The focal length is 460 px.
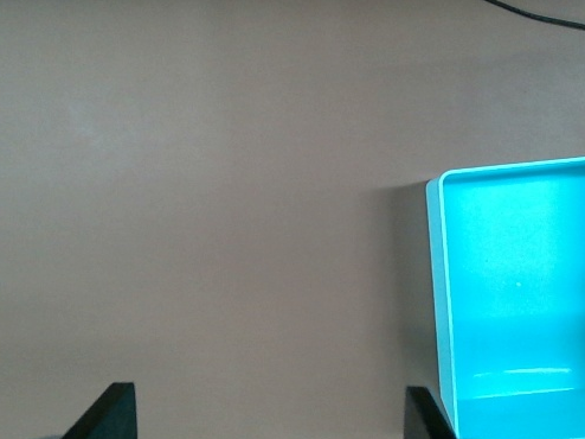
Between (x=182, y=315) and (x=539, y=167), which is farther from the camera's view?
(x=182, y=315)

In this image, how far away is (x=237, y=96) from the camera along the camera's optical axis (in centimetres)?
58.5

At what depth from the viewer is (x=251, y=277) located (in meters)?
0.604

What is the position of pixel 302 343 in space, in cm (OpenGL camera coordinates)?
(1.4, -16.5, -60.8)

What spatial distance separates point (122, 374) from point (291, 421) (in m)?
0.239

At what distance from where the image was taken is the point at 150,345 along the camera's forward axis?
2.026ft

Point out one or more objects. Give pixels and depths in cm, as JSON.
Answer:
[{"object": "cyan bin", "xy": [546, 297], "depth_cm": 59.1}]

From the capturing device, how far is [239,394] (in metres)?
0.618

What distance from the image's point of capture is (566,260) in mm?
586

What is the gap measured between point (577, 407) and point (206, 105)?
60.5 centimetres

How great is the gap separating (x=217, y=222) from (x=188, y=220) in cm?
3.7

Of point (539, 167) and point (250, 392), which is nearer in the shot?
point (539, 167)

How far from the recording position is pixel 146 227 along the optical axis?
1.983 feet

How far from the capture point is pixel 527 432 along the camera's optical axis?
52.4 centimetres

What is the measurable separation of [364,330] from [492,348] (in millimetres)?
174

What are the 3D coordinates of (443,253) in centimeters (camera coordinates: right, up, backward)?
(16.8, -3.8, -50.5)

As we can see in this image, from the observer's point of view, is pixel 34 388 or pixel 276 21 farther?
pixel 34 388

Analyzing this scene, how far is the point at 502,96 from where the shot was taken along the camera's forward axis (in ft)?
1.873
